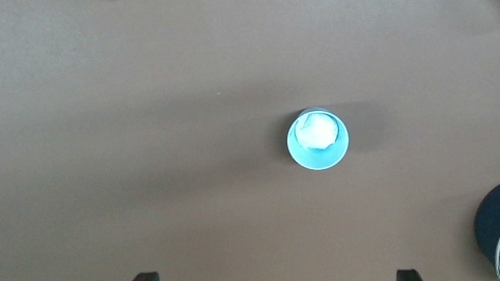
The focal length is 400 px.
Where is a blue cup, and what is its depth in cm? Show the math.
Position in the image: (318, 139)
Edge pixels: (292, 123), (343, 156)
Apparent size = √((343 - 292)² + (156 - 123)²) = 61 px
True size ≈ 8.3 cm
Depth = focal length · true size / apparent size = 400 · 8.3 / 61 = 54.4 cm
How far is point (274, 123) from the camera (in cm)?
58.3
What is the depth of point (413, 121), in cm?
58.4
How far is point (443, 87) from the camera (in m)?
0.572
